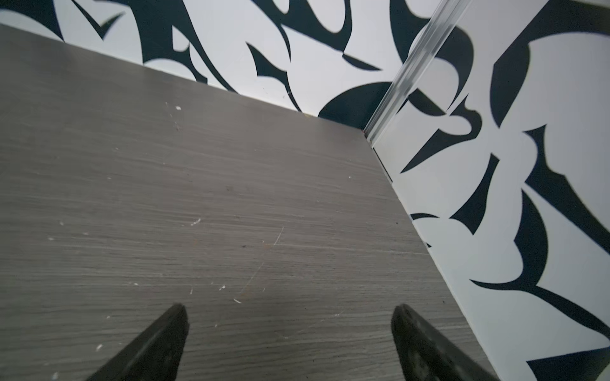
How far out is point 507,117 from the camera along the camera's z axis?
307mm

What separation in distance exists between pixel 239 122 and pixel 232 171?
0.122 meters

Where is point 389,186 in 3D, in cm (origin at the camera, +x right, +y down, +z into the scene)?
(18.6, -1.2, 40.5)

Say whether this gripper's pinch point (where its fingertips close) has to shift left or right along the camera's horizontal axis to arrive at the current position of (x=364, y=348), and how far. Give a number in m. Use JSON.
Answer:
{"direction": "right", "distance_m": 0.071}

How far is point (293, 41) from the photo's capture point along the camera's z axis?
1.395ft

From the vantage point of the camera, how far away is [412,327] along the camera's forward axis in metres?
0.081

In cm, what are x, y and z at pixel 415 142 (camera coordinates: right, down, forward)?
(26.1, -9.9, 44.7)

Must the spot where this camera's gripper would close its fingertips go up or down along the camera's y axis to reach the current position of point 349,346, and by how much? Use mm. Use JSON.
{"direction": "down", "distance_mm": 83}

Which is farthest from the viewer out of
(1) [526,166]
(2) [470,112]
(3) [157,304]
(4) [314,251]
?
(2) [470,112]

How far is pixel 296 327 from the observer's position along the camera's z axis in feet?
0.640

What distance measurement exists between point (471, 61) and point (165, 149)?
1.665 ft

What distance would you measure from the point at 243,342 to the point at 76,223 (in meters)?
0.177

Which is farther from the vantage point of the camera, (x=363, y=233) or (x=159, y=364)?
(x=363, y=233)

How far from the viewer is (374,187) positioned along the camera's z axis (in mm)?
387

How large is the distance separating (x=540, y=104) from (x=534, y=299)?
229mm

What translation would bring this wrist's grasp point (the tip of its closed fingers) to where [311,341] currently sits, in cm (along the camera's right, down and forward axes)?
(2.0, 7.5, 9.7)

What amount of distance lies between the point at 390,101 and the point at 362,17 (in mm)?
174

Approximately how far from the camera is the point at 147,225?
21.0 cm

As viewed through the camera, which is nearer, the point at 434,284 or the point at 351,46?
the point at 434,284

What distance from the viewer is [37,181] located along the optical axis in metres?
0.202

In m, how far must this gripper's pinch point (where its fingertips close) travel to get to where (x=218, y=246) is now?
0.145

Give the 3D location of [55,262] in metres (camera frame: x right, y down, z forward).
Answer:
(-0.185, 0.051, 0.168)

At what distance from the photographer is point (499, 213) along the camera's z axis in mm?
300

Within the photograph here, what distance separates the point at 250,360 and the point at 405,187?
0.420 m

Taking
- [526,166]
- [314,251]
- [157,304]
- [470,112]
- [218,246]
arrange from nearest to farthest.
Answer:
[157,304] → [218,246] → [314,251] → [526,166] → [470,112]

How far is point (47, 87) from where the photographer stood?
0.928 feet

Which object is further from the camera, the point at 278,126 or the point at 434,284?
the point at 278,126
